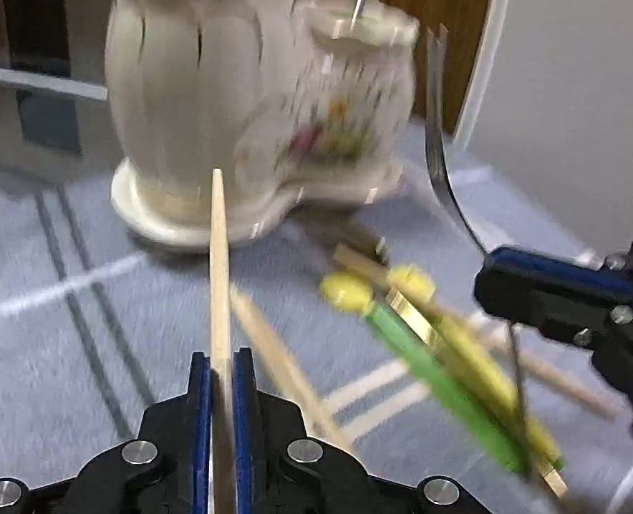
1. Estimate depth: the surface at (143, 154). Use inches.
7.3 inches
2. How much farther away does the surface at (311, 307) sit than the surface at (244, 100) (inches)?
2.1 inches
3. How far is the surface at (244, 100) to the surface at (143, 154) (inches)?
2.2 inches
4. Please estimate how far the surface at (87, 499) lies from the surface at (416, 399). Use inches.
6.2 inches
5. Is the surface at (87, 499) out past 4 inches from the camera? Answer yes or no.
no
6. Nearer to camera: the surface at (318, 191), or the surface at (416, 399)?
the surface at (416, 399)
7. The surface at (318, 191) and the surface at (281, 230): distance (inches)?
1.2 inches
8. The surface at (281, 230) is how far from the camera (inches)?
10.2 inches
